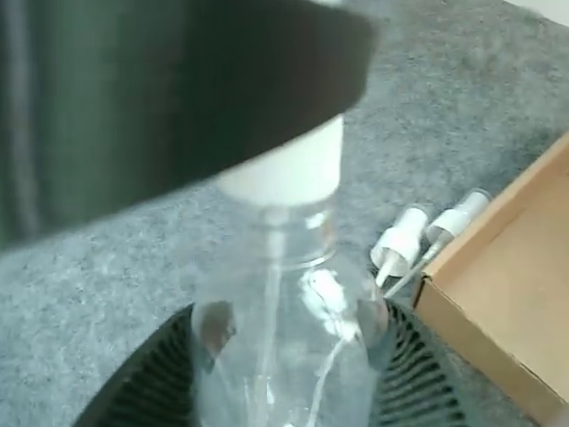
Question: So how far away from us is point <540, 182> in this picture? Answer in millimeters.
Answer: Approximately 278 millimeters

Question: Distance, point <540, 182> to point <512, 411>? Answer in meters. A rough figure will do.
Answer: Approximately 0.14 meters

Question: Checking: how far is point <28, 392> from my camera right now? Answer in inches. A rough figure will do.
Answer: Approximately 10 inches

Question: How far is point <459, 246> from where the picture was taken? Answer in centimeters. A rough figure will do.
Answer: Approximately 22 centimeters

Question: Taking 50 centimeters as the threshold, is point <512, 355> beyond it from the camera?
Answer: No

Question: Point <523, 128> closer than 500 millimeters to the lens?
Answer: Yes

